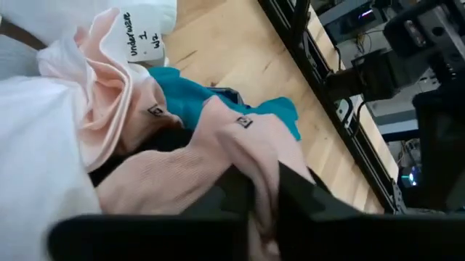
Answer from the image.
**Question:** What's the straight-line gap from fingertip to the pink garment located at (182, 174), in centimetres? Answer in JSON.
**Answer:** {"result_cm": 3.3}

